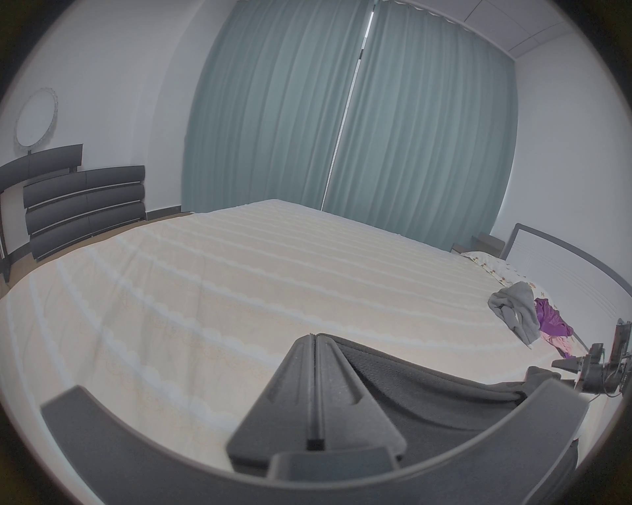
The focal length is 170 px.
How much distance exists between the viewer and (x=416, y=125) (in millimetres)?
1052

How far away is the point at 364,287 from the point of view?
1.156ft

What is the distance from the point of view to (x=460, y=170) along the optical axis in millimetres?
1107

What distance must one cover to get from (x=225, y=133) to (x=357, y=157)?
1.271 m

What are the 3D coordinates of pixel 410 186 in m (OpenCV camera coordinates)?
(0.796, -0.554, 1.253)

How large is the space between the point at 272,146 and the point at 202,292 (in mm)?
1501

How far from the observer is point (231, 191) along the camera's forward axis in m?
1.554

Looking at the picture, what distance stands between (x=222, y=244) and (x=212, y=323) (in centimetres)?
23.7

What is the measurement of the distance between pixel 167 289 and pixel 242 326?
134 mm

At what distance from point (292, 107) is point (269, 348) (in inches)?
66.08

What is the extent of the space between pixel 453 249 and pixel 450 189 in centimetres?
57.1

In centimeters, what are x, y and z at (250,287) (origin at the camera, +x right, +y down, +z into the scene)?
(-10.5, 5.7, 26.4)

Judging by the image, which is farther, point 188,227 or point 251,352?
point 188,227

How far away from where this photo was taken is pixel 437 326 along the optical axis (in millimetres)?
270

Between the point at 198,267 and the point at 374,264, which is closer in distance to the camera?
the point at 198,267

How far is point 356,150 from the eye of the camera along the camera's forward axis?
1.228m

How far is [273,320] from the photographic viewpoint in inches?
8.51

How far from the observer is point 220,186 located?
1.561 m

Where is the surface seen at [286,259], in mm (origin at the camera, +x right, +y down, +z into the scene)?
(-65, 15, 383)

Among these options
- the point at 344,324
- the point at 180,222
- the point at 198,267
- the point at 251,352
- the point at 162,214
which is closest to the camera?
the point at 251,352

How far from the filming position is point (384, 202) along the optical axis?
134.0cm

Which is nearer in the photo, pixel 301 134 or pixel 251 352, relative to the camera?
pixel 251 352

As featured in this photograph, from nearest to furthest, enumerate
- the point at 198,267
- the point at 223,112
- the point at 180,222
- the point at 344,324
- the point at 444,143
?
the point at 344,324 < the point at 198,267 < the point at 180,222 < the point at 444,143 < the point at 223,112
